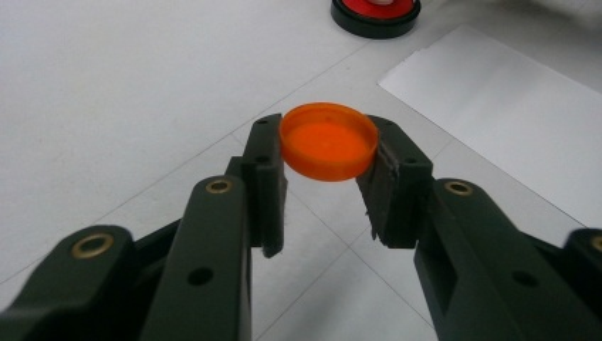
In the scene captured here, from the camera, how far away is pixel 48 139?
17.2 centimetres

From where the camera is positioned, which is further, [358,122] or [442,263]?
[358,122]

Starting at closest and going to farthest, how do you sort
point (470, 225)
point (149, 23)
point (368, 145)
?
point (470, 225)
point (368, 145)
point (149, 23)

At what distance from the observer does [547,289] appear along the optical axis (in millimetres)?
52

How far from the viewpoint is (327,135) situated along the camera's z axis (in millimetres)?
103

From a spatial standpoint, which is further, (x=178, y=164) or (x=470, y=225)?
(x=178, y=164)

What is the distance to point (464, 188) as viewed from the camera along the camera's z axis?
3.12 inches

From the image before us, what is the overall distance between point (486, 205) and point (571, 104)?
0.634 ft

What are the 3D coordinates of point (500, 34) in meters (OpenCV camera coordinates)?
(0.156, -0.107, 0.240)

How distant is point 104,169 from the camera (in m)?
0.163

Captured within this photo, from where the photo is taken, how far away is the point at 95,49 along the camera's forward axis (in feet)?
0.703

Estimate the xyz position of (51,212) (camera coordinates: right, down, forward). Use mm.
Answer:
(-122, 20, 150)

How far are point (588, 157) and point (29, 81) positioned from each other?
13.61 inches

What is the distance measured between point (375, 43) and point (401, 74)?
0.118 ft

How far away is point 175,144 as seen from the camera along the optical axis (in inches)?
6.86

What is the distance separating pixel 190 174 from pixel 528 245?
0.484 ft

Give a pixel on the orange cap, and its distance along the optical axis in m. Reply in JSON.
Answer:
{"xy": [327, 141], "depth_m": 0.101}

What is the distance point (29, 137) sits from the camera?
173 millimetres
